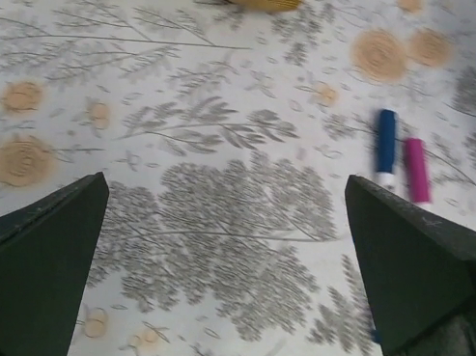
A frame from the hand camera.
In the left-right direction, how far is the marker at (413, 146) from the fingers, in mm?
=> 121 right
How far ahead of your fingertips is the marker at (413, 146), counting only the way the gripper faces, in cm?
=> 8.4
